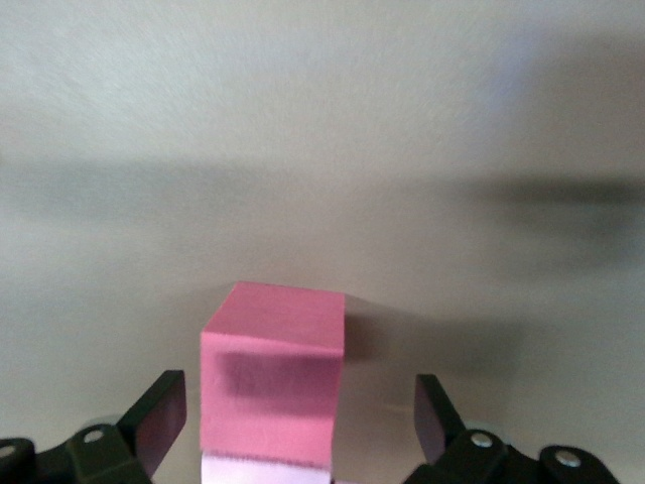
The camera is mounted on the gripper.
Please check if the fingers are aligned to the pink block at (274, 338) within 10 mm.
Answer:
no
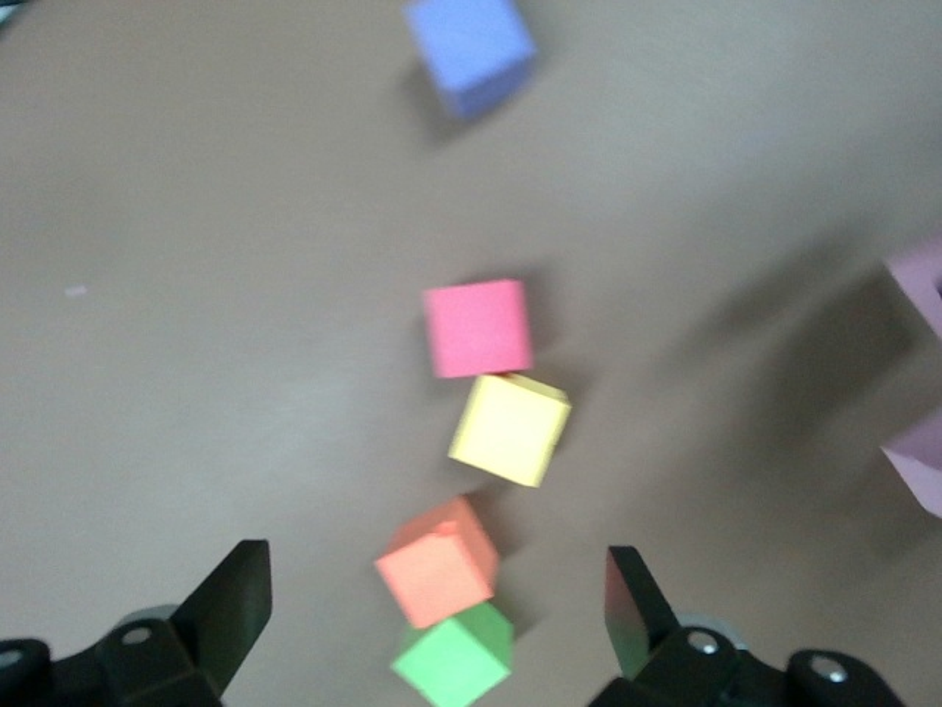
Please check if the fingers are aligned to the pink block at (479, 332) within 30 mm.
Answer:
no
